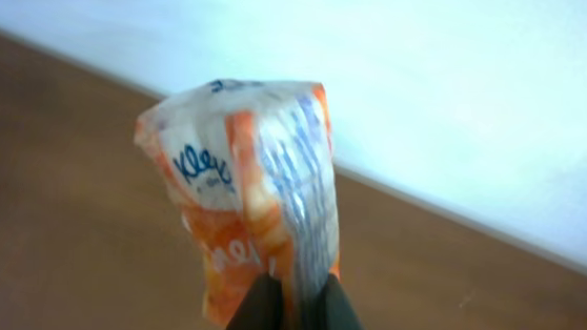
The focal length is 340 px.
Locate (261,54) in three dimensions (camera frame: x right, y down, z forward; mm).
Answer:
(-30, -103, 317)

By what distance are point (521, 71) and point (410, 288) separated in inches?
9.31

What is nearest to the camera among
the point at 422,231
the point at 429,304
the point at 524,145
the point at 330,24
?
the point at 330,24

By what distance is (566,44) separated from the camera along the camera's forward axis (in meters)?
0.235

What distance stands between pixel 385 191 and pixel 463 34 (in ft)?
0.705

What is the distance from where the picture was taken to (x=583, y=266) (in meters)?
0.448

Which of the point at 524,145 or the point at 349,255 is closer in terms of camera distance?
the point at 524,145

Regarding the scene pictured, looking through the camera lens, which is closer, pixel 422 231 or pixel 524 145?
pixel 524 145

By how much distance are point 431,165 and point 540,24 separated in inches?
6.98

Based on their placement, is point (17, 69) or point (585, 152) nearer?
point (585, 152)

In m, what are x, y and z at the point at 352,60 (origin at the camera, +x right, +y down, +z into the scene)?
(0.051, -0.090, 0.294)

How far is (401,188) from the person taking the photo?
0.428 meters

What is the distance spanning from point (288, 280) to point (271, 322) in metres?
0.011

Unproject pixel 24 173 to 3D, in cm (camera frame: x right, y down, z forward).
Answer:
(-25.7, 0.9, 32.1)

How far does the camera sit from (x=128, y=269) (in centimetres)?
30.6

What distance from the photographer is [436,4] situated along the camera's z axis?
0.781 ft

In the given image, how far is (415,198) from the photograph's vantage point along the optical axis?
1.406 feet

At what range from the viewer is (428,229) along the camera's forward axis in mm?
411

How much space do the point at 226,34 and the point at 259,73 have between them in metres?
0.048

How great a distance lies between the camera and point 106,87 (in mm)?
389

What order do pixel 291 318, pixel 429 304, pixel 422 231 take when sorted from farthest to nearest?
1. pixel 422 231
2. pixel 429 304
3. pixel 291 318

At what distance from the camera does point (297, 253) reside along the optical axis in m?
0.079

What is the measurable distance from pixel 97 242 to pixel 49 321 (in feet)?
0.229
